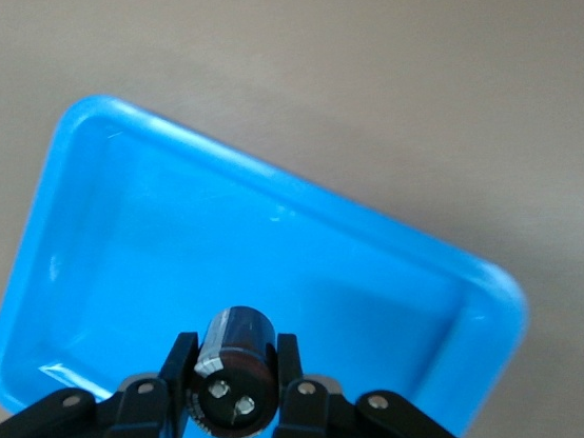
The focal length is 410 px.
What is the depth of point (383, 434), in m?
0.100
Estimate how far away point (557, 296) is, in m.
0.268
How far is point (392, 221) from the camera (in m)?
0.256
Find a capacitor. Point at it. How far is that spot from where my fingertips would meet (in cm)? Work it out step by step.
Where the fingertips would meet: pixel (235, 371), depth ~ 16.4 cm
Capacitor: pixel (234, 370), depth ~ 12.2 cm
Ahead = object depth - fingertip depth = 12.2 - 16.4 = -4.2 cm
Right of the fingertips ~ 0.2 cm
Down from the fingertips ~ -1.6 cm
Total distance = sqrt(ahead**2 + right**2 + down**2) = sqrt((-4.2)**2 + 0.2**2 + (-1.6)**2) = 4.5 cm
